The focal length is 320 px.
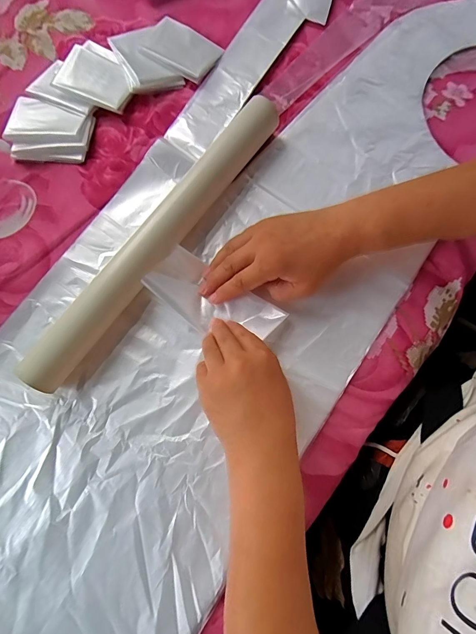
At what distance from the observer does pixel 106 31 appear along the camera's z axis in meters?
0.40

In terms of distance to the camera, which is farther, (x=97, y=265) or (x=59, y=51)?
(x=59, y=51)

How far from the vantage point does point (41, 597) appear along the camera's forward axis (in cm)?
27.2

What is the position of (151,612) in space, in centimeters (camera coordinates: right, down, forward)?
(-7.3, 24.8, 27.0)

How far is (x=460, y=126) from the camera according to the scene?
36.3 cm

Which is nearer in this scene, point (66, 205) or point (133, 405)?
point (133, 405)

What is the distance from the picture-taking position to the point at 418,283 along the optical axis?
0.33m

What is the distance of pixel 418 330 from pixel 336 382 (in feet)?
0.33

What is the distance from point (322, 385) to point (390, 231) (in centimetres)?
14.9

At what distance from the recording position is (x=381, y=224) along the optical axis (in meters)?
0.27

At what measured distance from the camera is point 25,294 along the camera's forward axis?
0.33 m

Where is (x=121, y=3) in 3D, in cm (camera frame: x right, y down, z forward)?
(-14.6, -39.5, 40.6)

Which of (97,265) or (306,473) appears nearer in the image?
(306,473)

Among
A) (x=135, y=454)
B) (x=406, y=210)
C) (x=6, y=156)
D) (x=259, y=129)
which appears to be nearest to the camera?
(x=406, y=210)

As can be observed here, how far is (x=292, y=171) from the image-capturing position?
354 mm

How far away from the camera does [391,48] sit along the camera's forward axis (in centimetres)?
38.1

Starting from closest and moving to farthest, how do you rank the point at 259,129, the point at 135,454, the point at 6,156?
the point at 135,454 < the point at 259,129 < the point at 6,156

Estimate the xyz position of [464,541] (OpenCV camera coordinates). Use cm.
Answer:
(13.0, 12.9, 18.5)

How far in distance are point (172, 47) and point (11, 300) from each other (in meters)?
0.34

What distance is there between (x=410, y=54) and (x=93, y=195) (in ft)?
1.32

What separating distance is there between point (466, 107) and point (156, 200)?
0.37m

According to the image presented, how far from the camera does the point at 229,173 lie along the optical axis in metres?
0.33

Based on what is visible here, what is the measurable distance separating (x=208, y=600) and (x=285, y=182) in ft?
1.32
